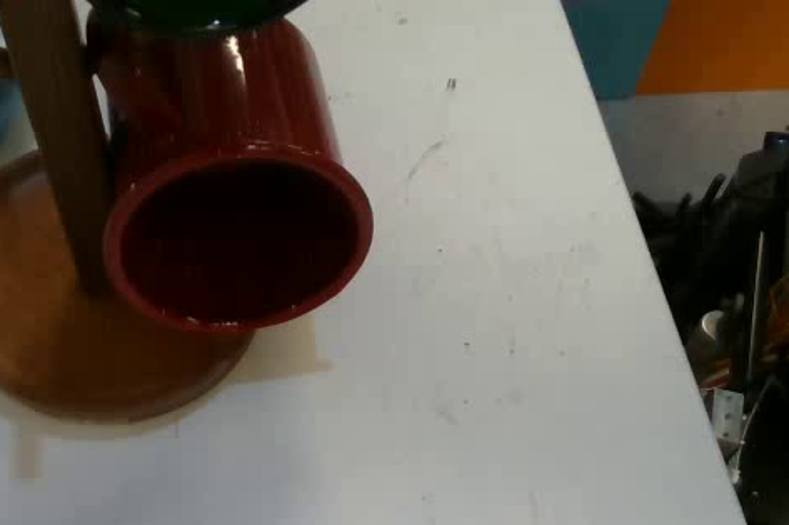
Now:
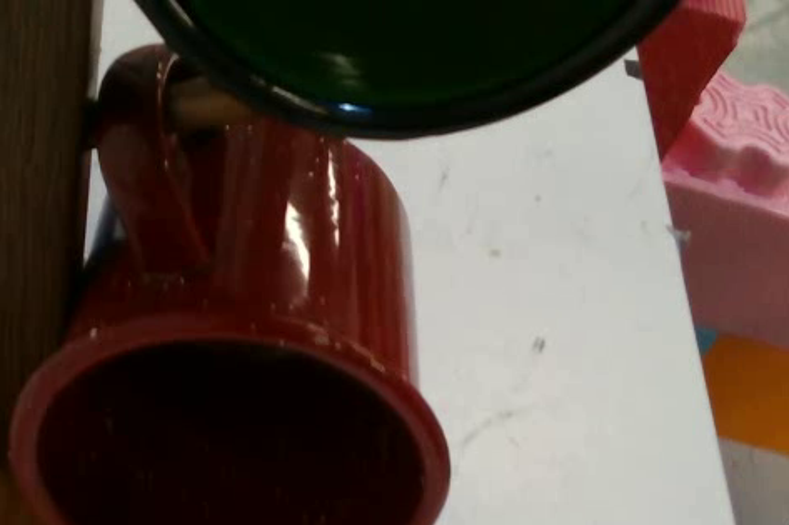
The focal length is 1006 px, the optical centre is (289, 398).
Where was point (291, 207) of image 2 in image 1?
[222, 65]
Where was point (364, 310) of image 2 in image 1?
[286, 118]
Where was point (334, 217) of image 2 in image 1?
[252, 62]
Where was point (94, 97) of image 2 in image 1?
[84, 42]
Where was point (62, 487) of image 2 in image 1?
[145, 287]
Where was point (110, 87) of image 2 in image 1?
[91, 32]
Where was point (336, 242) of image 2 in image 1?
[257, 79]
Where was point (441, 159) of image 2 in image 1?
out of view
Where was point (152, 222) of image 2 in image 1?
[142, 108]
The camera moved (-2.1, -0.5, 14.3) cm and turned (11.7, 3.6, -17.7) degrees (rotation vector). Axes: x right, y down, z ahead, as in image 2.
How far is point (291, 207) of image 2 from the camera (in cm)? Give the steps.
Match in image 1: (222, 65)
Lens distortion: small
Corrected for the turn = (222, 65) rotated by (-11.7, -3.6, 17.7) degrees = (233, 264)
Disparity in x = 233 - 291 = -58 px
Pixels from centre = 233 - 289 = -56 px
Depth = (focal length * move right - pixels from centre * move ahead) / disparity = (1006 * (-2.1) - (-56) * 14.3) / (-58) = (-2112.6 - (-800.8)) / (-58) = -1311.8 / (-58) = 22.6 cm
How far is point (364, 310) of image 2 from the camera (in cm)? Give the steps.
Match in image 1: (286, 118)
Lens distortion: small
Corrected for the turn = (286, 118) rotated by (-11.7, -3.6, 17.7) degrees = (276, 329)
Disparity in x = 276 - 364 = -88 px
Pixels from centre = 276 - 289 = -13 px
Depth = (focal length * move right - pixels from centre * move ahead) / disparity = (1006 * (-2.1) - (-13) * 14.3) / (-88) = (-2112.6 - (-185.9)) / (-88) = -1926.7 / (-88) = 21.9 cm
